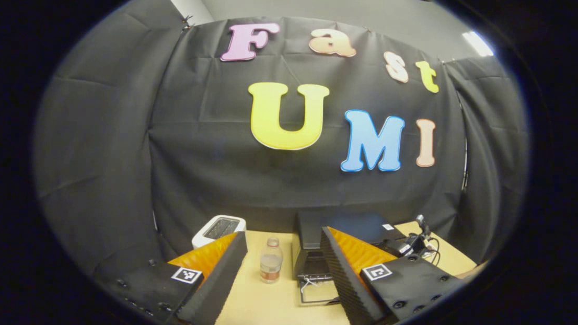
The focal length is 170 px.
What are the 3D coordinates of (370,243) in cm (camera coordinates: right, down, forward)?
(23.9, 26.5, 39.1)

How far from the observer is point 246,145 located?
2.279 ft

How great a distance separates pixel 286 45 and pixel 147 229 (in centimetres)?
128.0

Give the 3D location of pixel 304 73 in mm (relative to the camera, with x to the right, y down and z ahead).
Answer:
(78, -469, 674)

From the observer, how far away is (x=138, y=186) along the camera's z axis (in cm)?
52.6

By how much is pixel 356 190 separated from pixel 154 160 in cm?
102.8

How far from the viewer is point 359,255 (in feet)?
0.297

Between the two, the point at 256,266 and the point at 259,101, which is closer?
the point at 256,266

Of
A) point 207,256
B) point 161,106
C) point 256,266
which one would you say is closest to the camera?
point 207,256

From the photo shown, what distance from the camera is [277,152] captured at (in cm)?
70.7

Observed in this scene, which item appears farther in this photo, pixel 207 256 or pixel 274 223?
pixel 274 223

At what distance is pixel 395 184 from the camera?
76.4 cm

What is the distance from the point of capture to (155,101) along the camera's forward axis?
2.016ft

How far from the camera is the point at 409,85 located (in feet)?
2.266

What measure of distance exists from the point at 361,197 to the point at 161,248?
1175 mm

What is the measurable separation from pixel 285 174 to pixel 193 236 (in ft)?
2.246

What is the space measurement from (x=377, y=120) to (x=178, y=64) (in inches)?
43.06

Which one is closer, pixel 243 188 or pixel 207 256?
pixel 207 256

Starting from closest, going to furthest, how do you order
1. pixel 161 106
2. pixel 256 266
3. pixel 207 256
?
pixel 207 256
pixel 256 266
pixel 161 106

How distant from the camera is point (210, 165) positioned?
2.282ft

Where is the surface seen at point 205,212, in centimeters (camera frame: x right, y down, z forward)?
(-42.0, 29.6, 74.0)

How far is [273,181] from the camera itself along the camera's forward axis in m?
0.722

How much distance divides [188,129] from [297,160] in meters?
0.530
